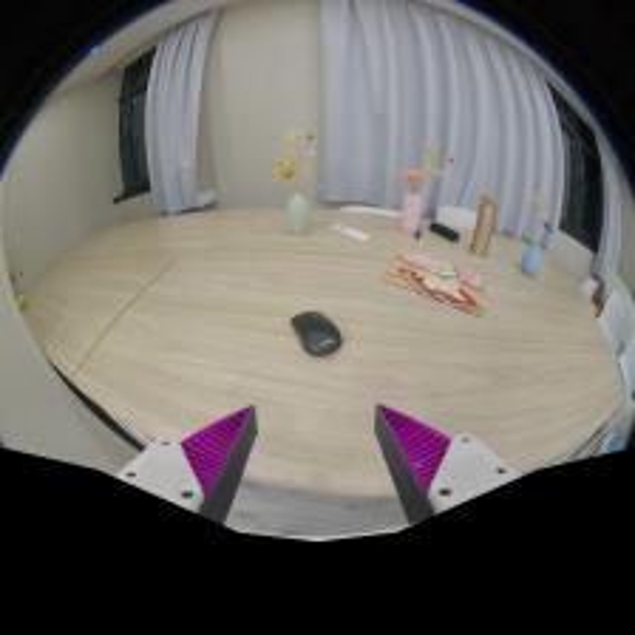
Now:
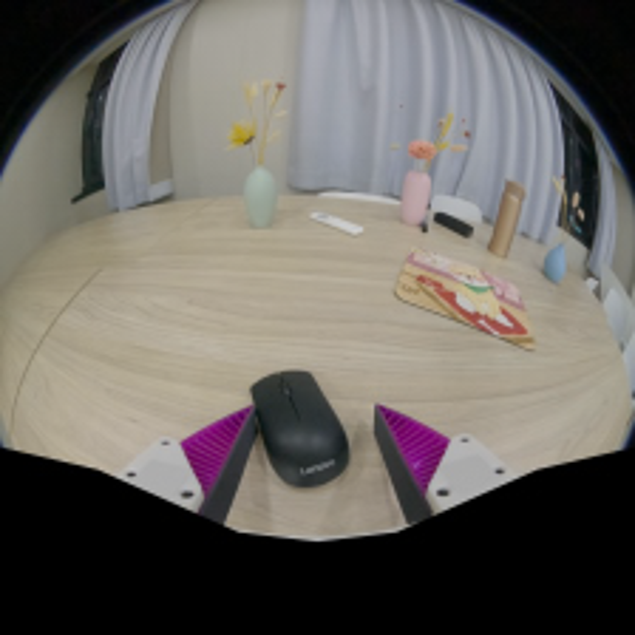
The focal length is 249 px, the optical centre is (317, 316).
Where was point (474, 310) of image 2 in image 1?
[436, 288]
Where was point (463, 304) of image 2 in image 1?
[428, 285]
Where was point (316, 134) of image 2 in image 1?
[339, 156]
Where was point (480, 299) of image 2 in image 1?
[444, 282]
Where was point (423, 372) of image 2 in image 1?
[390, 316]
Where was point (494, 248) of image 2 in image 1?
[474, 250]
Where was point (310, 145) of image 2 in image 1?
[334, 165]
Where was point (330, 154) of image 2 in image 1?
[351, 172]
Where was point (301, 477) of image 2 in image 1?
[320, 344]
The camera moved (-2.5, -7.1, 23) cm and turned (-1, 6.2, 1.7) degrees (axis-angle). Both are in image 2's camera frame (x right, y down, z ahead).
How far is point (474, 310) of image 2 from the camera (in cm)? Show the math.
In image 1: (436, 288)
Lens distortion: too large to triangulate
Depth ≈ 32.2 cm
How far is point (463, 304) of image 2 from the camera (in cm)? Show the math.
In image 1: (428, 285)
Lens distortion: too large to triangulate
Depth ≈ 33.1 cm
